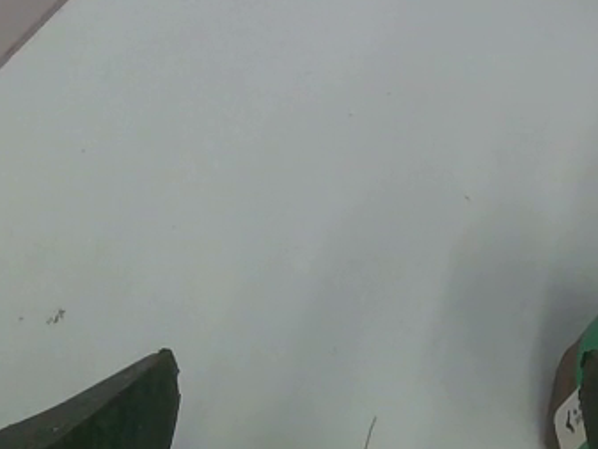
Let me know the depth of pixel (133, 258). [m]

roughly 0.319 m

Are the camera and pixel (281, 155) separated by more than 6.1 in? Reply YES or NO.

YES

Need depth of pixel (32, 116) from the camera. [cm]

roughly 37.1 cm

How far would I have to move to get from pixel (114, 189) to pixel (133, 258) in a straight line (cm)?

roughly 4.2 cm

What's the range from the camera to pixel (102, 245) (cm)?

roughly 32.3 cm

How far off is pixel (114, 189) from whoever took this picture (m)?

roughly 0.343 m

